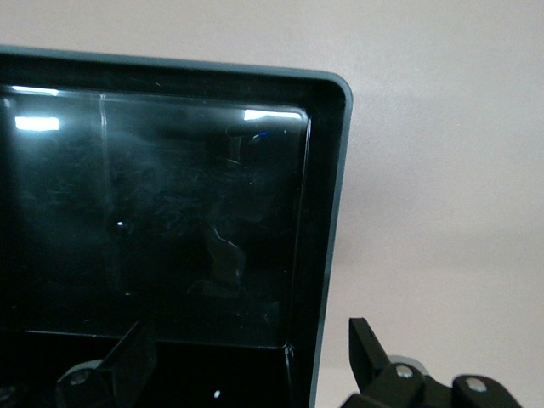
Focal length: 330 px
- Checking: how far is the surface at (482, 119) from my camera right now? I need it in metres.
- Approx. 0.26 metres.
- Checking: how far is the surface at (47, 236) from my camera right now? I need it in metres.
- Approx. 0.29 metres.
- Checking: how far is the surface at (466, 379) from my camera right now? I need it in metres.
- Approx. 0.10 metres.
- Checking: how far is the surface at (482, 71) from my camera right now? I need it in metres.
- Approx. 0.25 metres.
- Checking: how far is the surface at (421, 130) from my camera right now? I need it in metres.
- Approx. 0.27 metres.
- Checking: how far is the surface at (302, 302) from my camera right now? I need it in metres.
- Approx. 0.26 metres.
